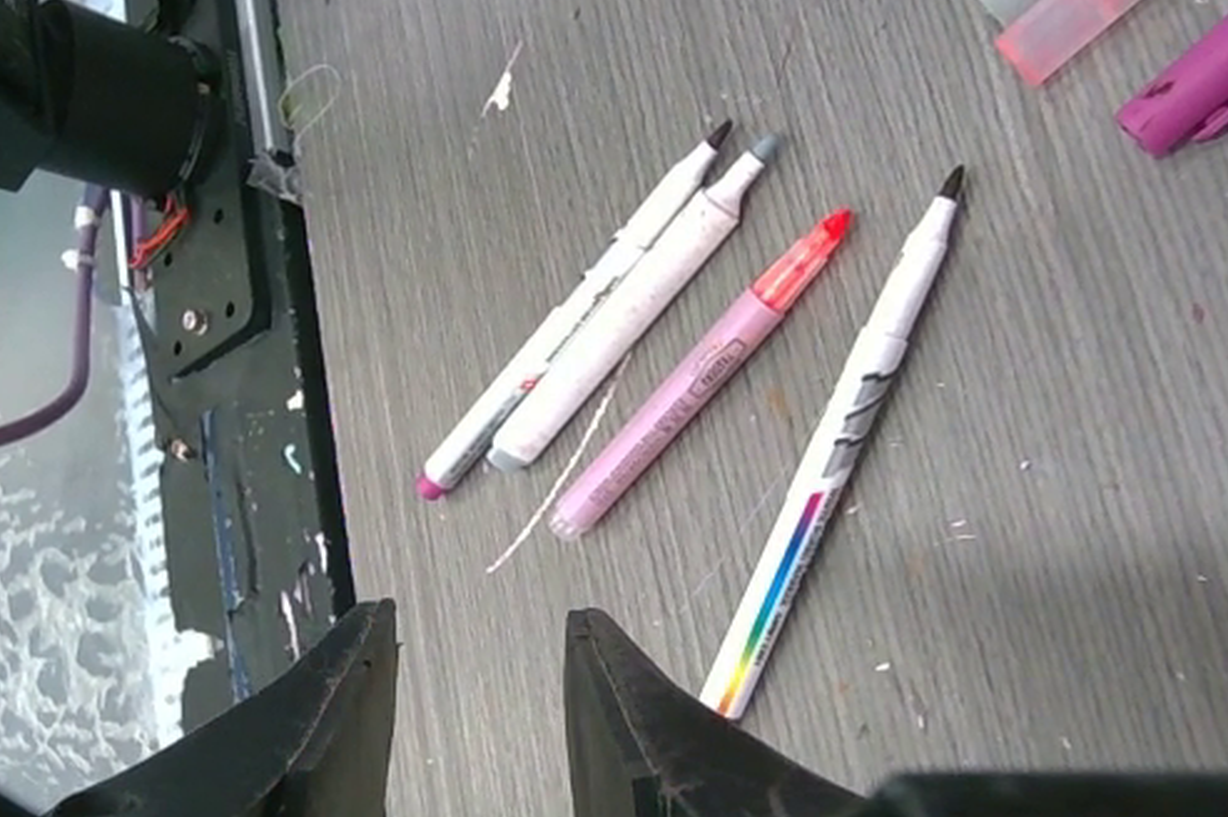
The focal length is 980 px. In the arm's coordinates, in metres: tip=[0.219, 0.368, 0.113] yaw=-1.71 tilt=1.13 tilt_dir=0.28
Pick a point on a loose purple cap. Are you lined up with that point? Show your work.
Loose purple cap: pixel (1209, 83)
Where the gripper would land if it went straight down: (755, 619)
Error right in the image ≈ 0.089 m
Error up in the image ≈ 0.091 m
Image right, in the arm's axes = (cos(yaw), sin(yaw)) = (cos(-1.71), sin(-1.71)) = (-0.139, -0.990)
Image up, in the arm's axes = (-sin(yaw), cos(yaw)) = (0.990, -0.139)
Move = error right × image right + error up × image up = 0.089 × (-0.139, -0.990) + 0.091 × (0.990, -0.139) = (0.078, -0.101) m
Target = tip + move = (0.219, 0.368) + (0.078, -0.101) = (0.297, 0.267) m
Length of the move = √(0.078² + (-0.101)²) = 0.128 m
Lined up (within 0.02 m)? 0.128 ≥ 0.02, so no
